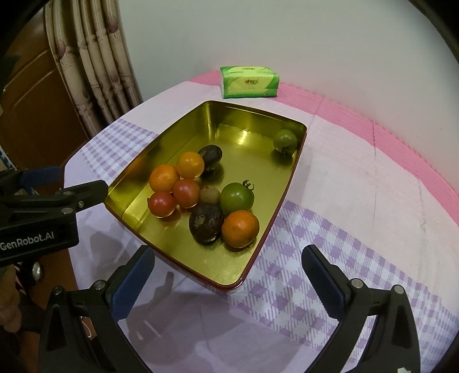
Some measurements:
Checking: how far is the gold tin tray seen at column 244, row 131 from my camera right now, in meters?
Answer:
0.29 meters
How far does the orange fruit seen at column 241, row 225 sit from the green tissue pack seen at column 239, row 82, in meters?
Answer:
0.34 meters
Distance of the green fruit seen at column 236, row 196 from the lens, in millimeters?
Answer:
181 millimeters
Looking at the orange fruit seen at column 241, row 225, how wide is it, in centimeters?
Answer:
3 centimeters
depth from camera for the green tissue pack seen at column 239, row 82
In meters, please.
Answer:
0.34 meters
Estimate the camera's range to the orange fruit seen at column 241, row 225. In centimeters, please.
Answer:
16 centimeters
